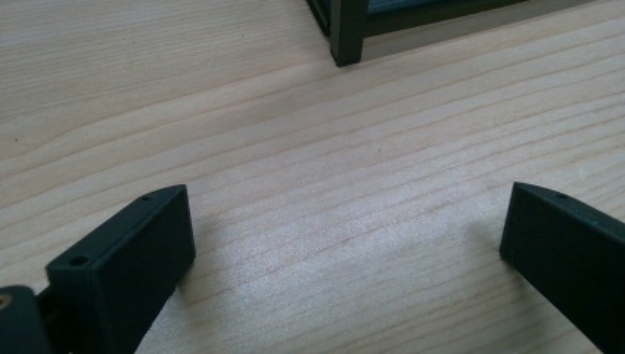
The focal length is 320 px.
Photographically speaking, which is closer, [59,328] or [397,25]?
[59,328]

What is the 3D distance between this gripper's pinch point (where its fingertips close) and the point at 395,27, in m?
0.07

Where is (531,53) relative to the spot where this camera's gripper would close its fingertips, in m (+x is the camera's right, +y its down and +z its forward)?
(0.069, -0.052, 0.001)

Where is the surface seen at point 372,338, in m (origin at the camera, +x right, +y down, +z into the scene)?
(0.014, 0.037, 0.074)

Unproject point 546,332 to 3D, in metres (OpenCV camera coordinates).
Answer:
(0.055, 0.036, 0.074)

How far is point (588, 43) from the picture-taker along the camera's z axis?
0.12 metres

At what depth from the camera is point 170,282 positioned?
66 mm

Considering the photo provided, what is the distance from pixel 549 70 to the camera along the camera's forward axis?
111mm

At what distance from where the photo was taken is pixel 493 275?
80 mm

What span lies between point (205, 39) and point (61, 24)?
5.8 cm

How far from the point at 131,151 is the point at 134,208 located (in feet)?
0.14

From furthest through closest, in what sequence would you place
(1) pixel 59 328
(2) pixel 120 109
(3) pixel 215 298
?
1. (2) pixel 120 109
2. (3) pixel 215 298
3. (1) pixel 59 328

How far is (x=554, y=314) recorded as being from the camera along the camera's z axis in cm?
7.6

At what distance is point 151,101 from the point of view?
105 mm

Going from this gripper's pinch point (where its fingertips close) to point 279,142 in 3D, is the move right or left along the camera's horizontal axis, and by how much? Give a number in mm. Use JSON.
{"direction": "left", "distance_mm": 20}

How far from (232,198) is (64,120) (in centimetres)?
6.3

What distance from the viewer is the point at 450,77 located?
0.11 meters

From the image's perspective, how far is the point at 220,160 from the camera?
95 millimetres

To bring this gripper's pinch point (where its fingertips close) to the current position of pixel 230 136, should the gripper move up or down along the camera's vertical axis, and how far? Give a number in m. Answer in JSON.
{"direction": "up", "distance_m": 0.020}

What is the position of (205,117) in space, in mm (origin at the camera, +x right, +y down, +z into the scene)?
(-34, -19, 102)

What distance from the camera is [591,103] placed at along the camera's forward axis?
104 mm

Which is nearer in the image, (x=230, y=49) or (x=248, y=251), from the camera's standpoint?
(x=248, y=251)

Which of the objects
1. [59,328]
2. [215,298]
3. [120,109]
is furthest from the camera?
[120,109]

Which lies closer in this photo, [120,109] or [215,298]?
[215,298]

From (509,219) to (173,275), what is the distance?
7.6 centimetres

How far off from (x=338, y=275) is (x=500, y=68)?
0.09m

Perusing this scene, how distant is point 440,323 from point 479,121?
6.3 cm
